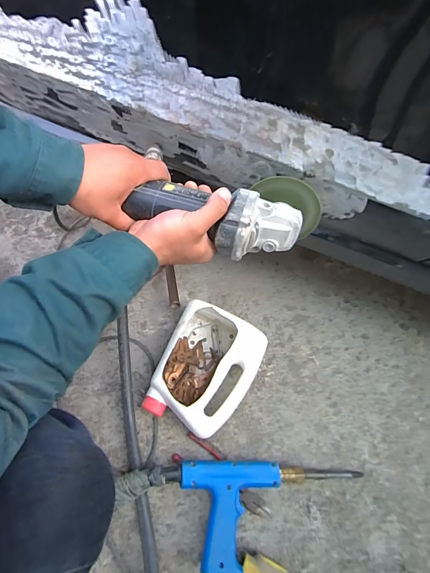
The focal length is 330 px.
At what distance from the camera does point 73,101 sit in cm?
46.0

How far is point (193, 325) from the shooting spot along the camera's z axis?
0.748 metres

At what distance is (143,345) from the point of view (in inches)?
28.11

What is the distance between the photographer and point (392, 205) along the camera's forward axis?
0.400m

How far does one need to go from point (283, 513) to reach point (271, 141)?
1.960ft

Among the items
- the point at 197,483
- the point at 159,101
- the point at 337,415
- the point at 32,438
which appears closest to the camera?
the point at 32,438

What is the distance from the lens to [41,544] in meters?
0.249

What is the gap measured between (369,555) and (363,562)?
16 millimetres

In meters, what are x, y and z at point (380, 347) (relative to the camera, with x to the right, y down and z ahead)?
(0.362, 0.131, 0.784)

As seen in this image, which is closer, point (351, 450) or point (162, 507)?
point (162, 507)

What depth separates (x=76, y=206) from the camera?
36.4 cm

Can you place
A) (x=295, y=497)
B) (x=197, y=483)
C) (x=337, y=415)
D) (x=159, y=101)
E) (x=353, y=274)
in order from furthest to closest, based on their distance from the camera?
(x=353, y=274)
(x=337, y=415)
(x=295, y=497)
(x=197, y=483)
(x=159, y=101)

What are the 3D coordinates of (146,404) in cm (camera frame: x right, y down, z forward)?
(-12.6, 21.0, 60.0)

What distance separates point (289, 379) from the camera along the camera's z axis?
2.363 feet

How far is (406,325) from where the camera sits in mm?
821

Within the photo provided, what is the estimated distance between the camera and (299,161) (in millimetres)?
402

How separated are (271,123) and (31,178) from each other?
10.50 inches

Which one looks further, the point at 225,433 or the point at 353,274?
the point at 353,274

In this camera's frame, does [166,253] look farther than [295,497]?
No

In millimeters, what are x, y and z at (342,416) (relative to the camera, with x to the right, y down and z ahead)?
(249, 254, 696)

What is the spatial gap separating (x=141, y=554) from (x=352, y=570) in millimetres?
344

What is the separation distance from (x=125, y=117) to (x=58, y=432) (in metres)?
0.395

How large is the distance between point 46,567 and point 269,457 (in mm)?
456
